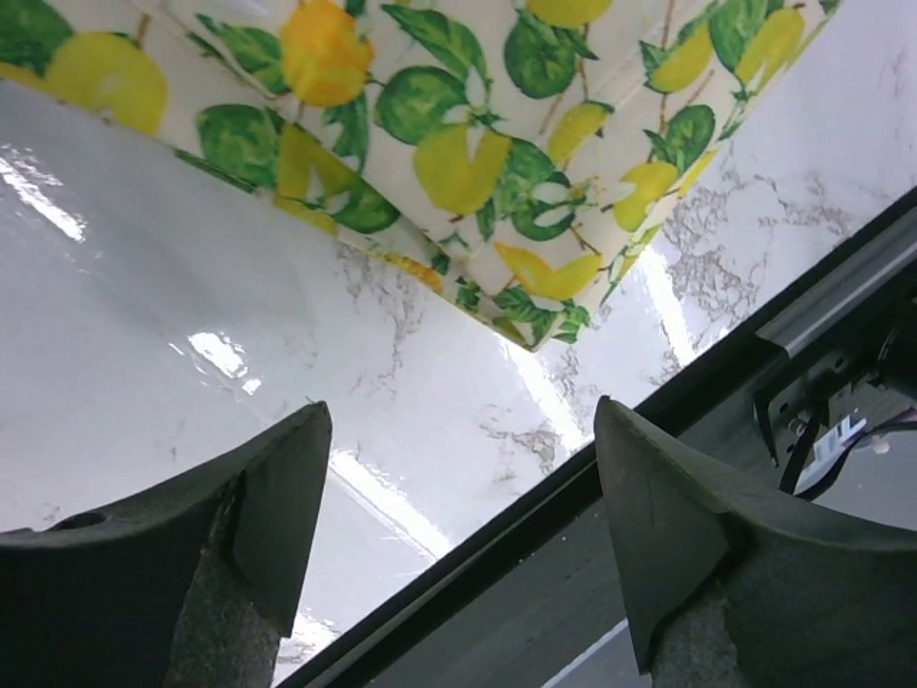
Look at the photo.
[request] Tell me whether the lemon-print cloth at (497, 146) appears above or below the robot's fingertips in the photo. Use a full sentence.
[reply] The lemon-print cloth at (497, 146) appears above the robot's fingertips in the photo.
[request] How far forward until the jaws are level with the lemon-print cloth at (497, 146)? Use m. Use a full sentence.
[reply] The fingertips would draw even with the lemon-print cloth at (497, 146) after a forward move of 0.042 m.
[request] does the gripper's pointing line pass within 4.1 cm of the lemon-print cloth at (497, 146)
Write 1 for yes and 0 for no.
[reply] 0
